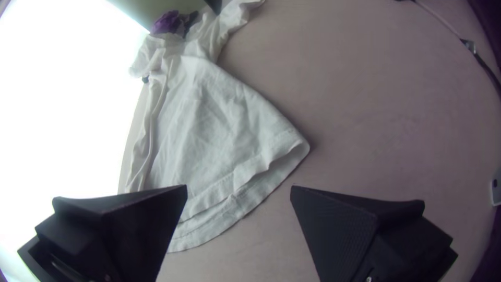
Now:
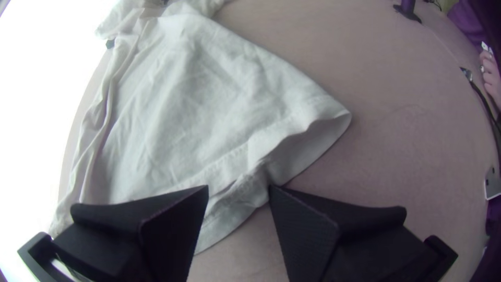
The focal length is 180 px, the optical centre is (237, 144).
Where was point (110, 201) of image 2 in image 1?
hidden
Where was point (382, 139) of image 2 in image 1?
[337, 156]
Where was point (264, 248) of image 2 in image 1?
[245, 236]
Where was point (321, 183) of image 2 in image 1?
[281, 194]
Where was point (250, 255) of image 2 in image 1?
[237, 240]
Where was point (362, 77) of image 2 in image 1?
[328, 100]
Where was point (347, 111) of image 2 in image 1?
[302, 138]
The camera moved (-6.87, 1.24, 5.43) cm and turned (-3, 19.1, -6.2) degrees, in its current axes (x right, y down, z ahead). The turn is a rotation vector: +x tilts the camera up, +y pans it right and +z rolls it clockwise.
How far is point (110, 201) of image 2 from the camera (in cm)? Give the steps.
Match in image 1: hidden, so can't triangulate
Depth by eye ≈ 14.6 cm
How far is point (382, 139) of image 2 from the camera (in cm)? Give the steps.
Match in image 1: (337, 156)
Lens distortion: too large to triangulate
Depth by eye ≈ 9.7 cm
